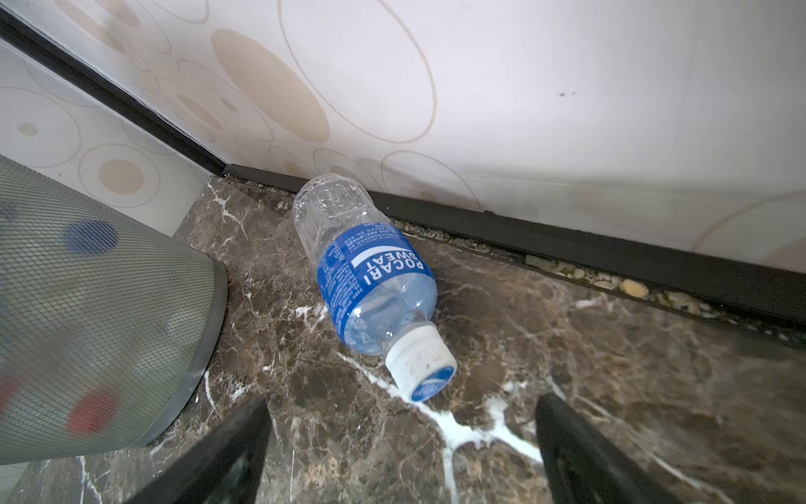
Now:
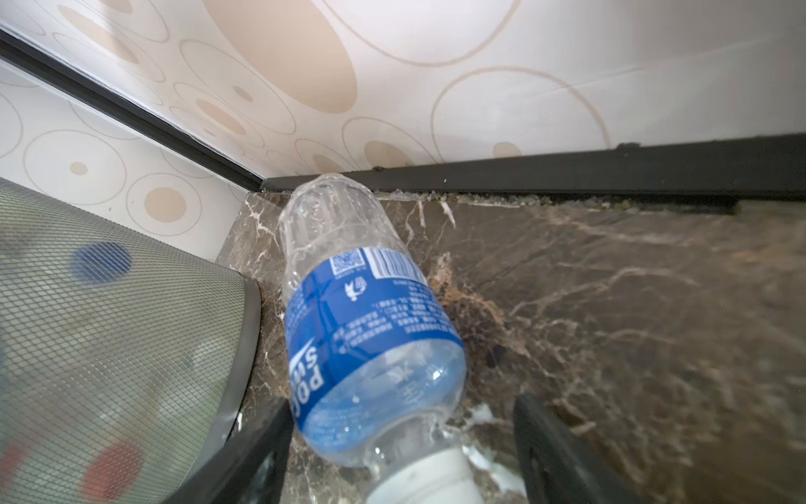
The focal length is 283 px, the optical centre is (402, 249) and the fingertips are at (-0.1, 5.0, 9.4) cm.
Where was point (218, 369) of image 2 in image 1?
[190, 334]
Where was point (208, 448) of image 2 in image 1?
[175, 400]
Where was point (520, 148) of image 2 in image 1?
[436, 197]
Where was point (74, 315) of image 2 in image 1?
[68, 277]
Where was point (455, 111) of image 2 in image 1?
[396, 166]
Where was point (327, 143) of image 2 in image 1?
[299, 157]
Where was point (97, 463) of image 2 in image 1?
[82, 402]
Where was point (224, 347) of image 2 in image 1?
[197, 317]
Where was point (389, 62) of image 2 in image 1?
[354, 128]
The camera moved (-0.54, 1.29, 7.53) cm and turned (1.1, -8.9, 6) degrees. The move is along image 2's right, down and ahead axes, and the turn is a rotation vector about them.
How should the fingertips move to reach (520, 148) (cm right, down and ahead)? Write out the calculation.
Match in image 1: (436, 197)
Lens distortion: small
Corrected for the turn = (436, 197) rotated by (-1.1, 8.9, -6) degrees = (476, 195)
Shift in y = 195 - 148 = 47 px
Pixels from centre = 195 - 249 = -54 px
Depth = (focal length × move down - pixels from centre × move ahead) / shift = (283 × 1.29 - (-54) × 7.53) / 47 = (365.07 - (-406.62)) / 47 = 771.69 / 47 = 16.4 cm
Right of the camera ≈ 6.9 cm
Down from the camera ≈ -5.5 cm
From the fingertips = (right, down, depth) - fingertips = (6.9, -5.5, 16.4) - (-0.1, 5.0, 9.4) = (7.0, -10.5, 7.0) cm
Would closing now pinch that exact spot? no
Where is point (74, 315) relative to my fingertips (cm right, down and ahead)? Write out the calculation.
Match in image 1: (68, 277)
Lens distortion: small
Corrected for the turn = (68, 277) rotated by (-1.1, 8.9, -6) degrees = (161, 306)
Shift in x = 161 - 74 = 87 px
Pixels from centre = 161 - 402 = -241 px
Depth = (focal length × move right - pixels from centre × move ahead) / shift = (283 × (-0.54) - (-241) × 7.53) / 87 = (-152.82 - (-1814.73)) / 87 = 1661.91 / 87 = 19.1 cm
Right of the camera ≈ -22.2 cm
Down from the camera ≈ 4.2 cm
From the fingertips = (right, down, depth) - fingertips = (-22.2, 4.2, 19.1) - (-0.1, 5.0, 9.4) = (-22.1, -0.8, 9.7) cm
Would closing now pinch that exact spot? no
